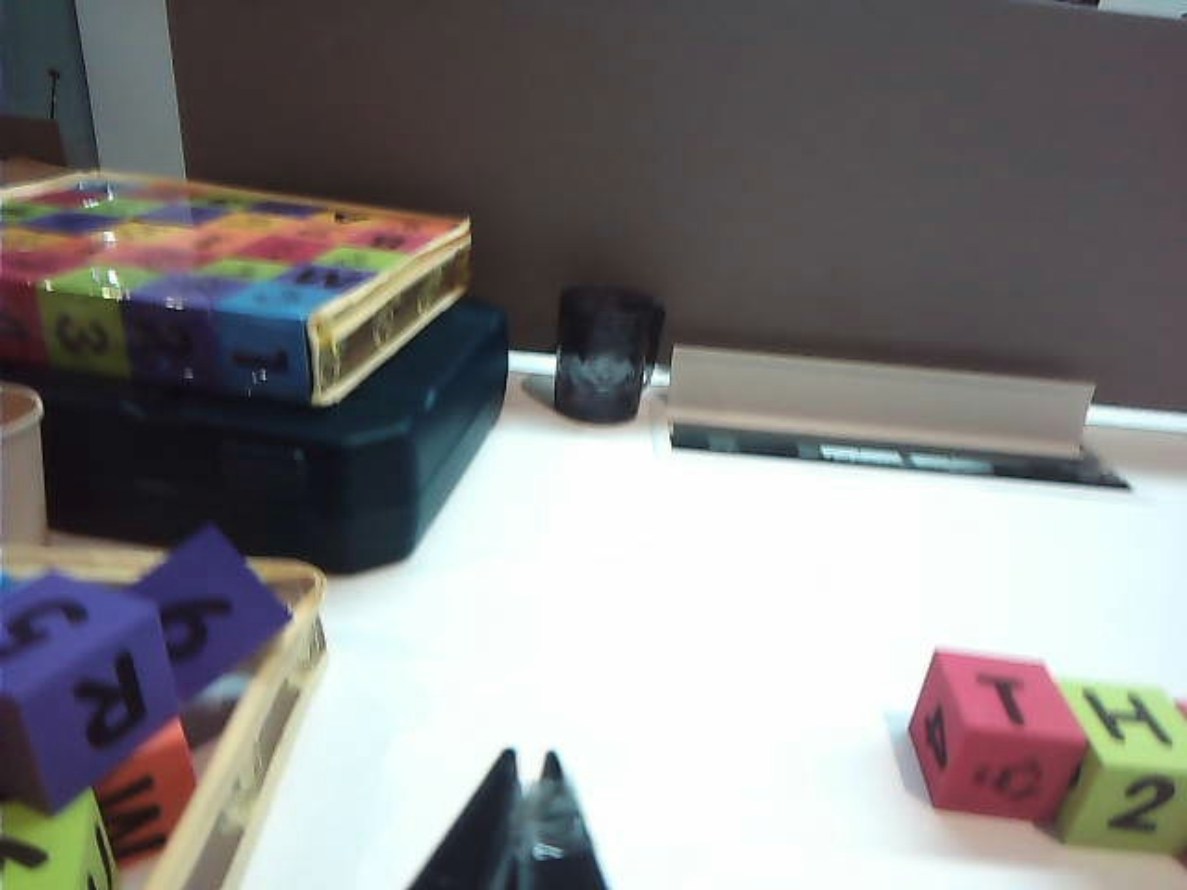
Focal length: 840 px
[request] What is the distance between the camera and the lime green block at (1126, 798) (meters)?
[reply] It's about 0.340 meters away.
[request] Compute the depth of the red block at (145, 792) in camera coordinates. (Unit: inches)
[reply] It's roughly 11.7 inches from the lens.
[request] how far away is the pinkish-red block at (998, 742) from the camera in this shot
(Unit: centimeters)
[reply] The camera is 34.7 centimeters from the pinkish-red block at (998, 742).
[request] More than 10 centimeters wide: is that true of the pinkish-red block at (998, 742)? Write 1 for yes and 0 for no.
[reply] 0
